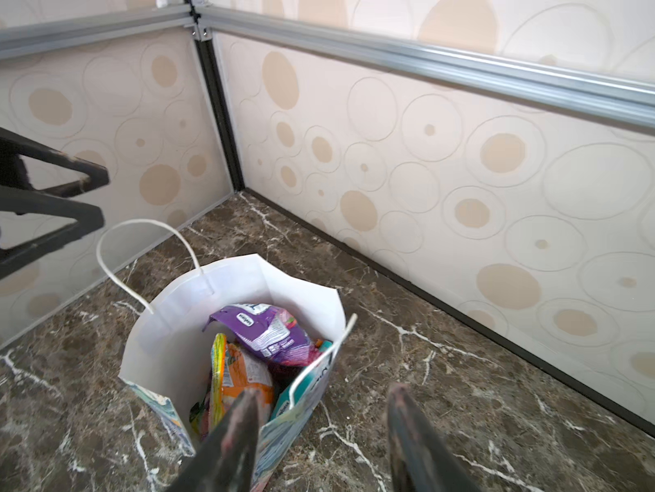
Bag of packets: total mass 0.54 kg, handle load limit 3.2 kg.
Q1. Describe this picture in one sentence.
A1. A white bag with a thin looped handle, filled with colorful packets, stands on a dark marbled surface beside panels with a pattern of circles and ovals, with dark gripper parts at the edges of the view.

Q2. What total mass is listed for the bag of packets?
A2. 0.54 kg

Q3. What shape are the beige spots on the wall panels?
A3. Round or oval

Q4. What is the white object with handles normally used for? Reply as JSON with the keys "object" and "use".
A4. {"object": "bag", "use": "carrying items"}

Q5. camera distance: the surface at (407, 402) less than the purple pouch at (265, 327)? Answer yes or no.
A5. yes

